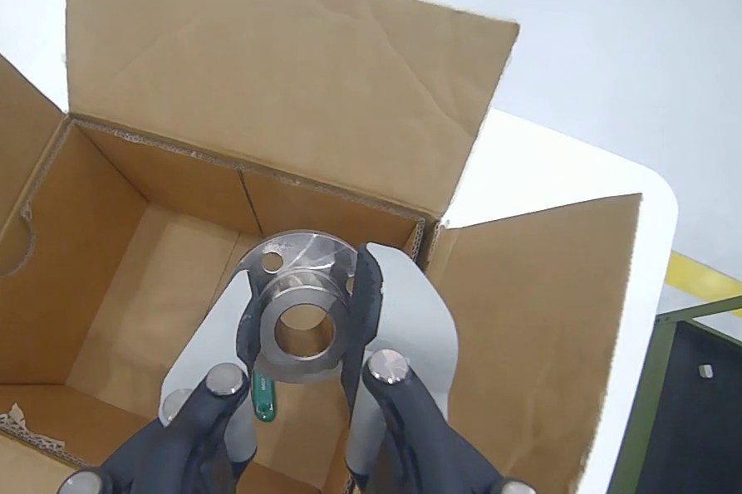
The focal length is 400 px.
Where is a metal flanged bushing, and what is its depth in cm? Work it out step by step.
Pixel: (297, 272)
Opposite edges: (282, 381), (300, 230)
Span in the image = √((300 − 282)² + (381 − 230)²) = 152 px
Real span ≈ 5.1 cm
Depth = focal length × real span / span in the image = 400 × 5.1 / 152 = 13.4 cm
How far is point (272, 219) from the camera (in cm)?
38.8
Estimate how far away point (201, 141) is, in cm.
30.0
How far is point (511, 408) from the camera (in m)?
0.173
